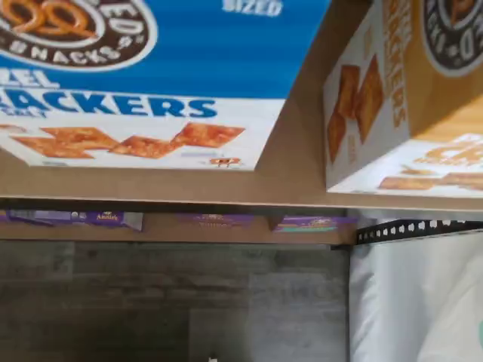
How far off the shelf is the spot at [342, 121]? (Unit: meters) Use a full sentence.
Measured up from the shelf, the spot at [342, 121] is at 0.046 meters.
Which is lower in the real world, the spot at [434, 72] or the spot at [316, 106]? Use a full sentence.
Of the spot at [434, 72] and the spot at [316, 106], the spot at [316, 106] is lower.
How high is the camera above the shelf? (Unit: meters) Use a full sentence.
The lens's height over the shelf is 0.288 meters.
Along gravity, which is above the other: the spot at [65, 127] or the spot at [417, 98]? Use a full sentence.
Of the spot at [65, 127] and the spot at [417, 98], the spot at [417, 98] is higher.
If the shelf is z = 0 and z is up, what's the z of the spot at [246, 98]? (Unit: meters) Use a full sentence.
Relative to the shelf, the height of the spot at [246, 98] is 0.131 meters.
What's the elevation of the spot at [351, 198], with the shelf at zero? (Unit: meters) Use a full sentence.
Measured up from the shelf, the spot at [351, 198] is at 0.000 meters.
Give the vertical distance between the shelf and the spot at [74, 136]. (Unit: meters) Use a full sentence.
Relative to the shelf, the height of the spot at [74, 136] is 0.077 meters.
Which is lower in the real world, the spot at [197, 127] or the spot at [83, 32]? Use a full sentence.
The one that's lower is the spot at [197, 127].
